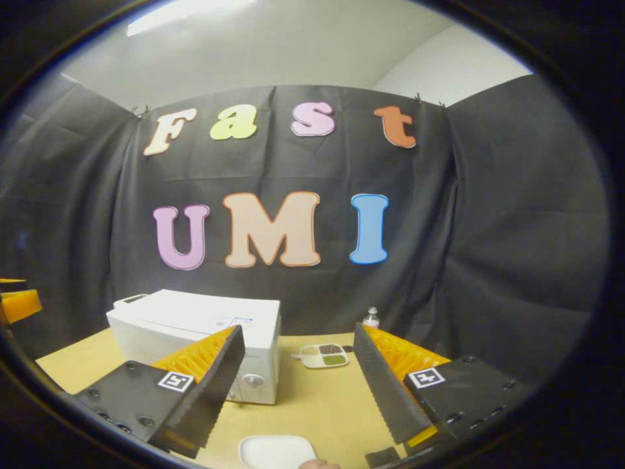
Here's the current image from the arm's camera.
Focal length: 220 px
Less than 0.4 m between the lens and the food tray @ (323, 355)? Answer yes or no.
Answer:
no
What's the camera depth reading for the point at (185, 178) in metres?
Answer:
roughly 0.722 m
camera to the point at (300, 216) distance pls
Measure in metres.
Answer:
roughly 0.808 m
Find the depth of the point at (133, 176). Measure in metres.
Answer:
roughly 0.655 m
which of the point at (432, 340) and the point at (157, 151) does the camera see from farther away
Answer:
the point at (432, 340)
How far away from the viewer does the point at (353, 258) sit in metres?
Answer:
roughly 0.836 m
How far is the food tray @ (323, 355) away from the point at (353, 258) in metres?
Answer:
roughly 0.440 m
